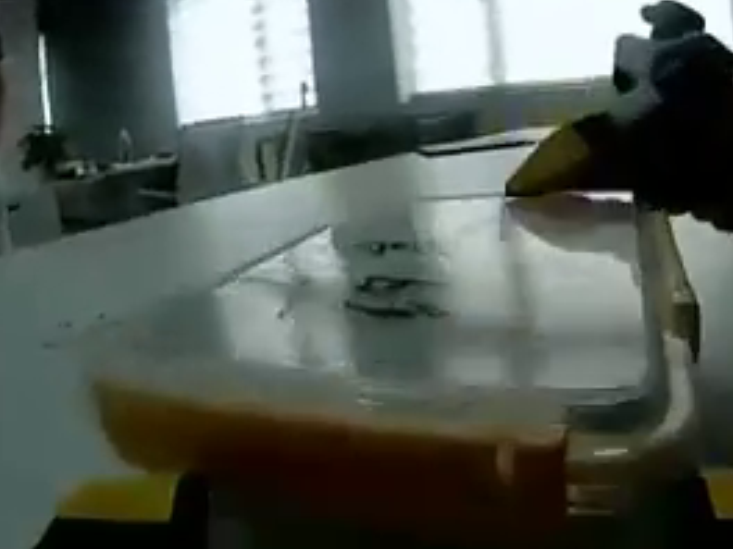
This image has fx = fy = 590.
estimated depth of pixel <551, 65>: 2.36m.
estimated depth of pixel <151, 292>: 0.58m.
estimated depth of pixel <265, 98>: 3.71m.
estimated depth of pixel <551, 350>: 0.13m.
